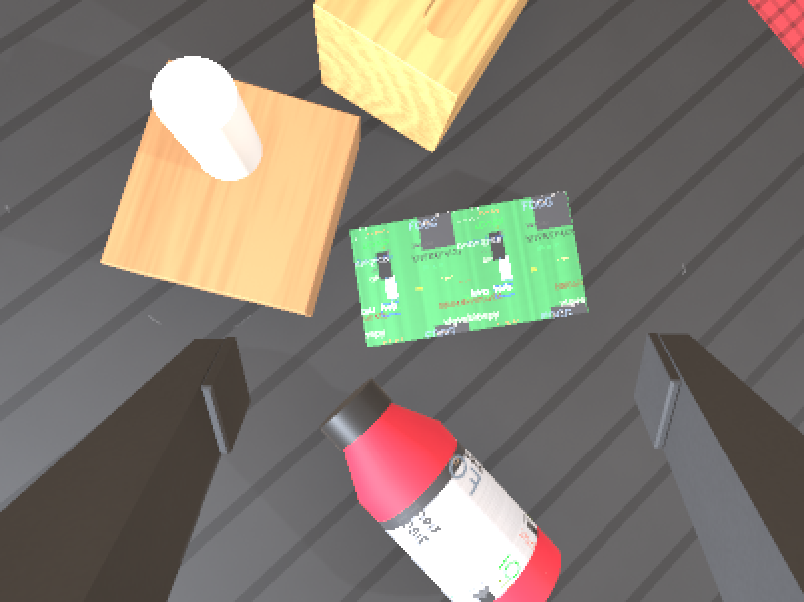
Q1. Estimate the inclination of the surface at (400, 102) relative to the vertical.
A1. 0°

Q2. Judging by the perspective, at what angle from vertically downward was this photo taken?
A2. 6°

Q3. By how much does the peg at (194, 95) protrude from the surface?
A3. 2.2 inches

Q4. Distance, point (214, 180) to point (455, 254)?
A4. 4.3 inches

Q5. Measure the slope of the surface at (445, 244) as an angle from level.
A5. 16°

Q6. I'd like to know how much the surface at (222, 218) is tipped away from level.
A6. 0°

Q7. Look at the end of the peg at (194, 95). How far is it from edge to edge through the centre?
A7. 1.0 inches

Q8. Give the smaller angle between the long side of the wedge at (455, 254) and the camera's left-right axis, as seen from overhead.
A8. 9°

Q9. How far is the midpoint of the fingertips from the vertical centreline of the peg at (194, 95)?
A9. 4.2 inches

